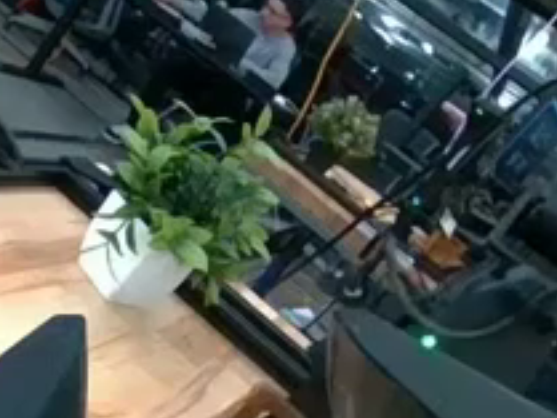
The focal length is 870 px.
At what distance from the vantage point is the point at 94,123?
3.90 metres

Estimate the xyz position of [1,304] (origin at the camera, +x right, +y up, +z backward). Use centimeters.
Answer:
(-17.8, -6.2, -53.6)

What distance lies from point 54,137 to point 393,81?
1447 millimetres

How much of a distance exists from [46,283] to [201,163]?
14.9 cm

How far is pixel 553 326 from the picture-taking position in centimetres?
54.3

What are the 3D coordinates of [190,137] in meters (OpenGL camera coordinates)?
(-0.071, 0.056, -0.679)

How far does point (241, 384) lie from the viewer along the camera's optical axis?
2.322 ft

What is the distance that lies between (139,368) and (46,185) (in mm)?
254

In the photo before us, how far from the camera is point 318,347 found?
856mm

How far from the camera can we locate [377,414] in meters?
0.09

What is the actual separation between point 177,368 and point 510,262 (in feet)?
0.80

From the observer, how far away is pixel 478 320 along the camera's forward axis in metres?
0.55

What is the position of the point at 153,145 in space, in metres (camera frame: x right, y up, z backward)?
(-0.097, 0.049, -0.652)

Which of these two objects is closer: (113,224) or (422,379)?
(422,379)

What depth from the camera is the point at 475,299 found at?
55.2 centimetres

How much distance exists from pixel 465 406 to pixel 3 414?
4.1 cm

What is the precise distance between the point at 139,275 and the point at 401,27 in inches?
129.18

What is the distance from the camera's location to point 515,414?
0.08 metres

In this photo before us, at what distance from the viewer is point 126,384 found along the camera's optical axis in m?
0.56
